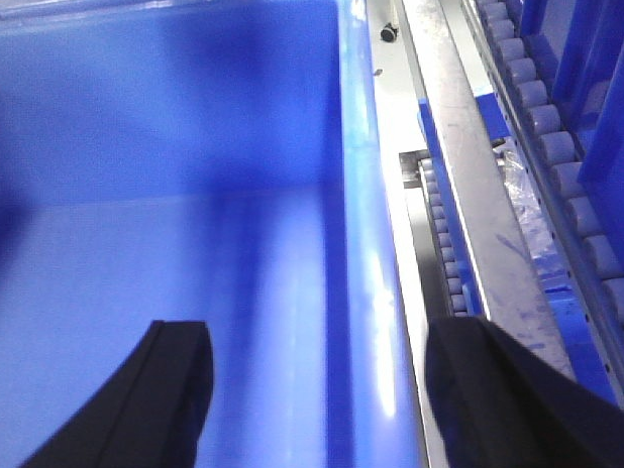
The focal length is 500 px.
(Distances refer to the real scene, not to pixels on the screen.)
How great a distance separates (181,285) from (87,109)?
0.147 m

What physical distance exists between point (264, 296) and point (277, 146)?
0.390 feet

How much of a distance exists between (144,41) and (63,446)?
1.000 feet

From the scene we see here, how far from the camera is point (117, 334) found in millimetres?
354

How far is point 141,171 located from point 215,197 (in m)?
0.064

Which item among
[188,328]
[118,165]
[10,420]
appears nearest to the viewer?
[188,328]

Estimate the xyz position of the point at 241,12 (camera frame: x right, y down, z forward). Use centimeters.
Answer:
(-4.5, -14.3, 31.2)

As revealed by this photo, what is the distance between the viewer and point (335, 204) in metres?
0.421

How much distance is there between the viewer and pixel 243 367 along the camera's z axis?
33.3cm

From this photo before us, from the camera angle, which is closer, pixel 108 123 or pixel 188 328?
pixel 188 328

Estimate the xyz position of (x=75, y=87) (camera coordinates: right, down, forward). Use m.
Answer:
(-0.167, -0.104, 0.344)

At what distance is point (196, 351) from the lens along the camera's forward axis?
99 millimetres

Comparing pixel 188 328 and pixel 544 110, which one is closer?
pixel 188 328

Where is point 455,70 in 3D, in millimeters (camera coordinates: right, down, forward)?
(137, -157, 466)

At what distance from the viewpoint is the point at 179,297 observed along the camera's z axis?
367mm

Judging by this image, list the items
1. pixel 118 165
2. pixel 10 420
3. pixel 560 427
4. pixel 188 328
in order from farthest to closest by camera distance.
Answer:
pixel 118 165 → pixel 10 420 → pixel 188 328 → pixel 560 427

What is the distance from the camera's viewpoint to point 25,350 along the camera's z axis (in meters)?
0.355

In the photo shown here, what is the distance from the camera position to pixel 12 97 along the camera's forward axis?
13.81 inches

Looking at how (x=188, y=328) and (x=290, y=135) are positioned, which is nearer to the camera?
(x=188, y=328)

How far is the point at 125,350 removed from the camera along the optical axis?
346 millimetres

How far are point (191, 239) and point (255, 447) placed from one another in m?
0.172

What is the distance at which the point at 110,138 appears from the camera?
38.0 cm

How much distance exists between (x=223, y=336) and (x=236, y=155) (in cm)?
14.4
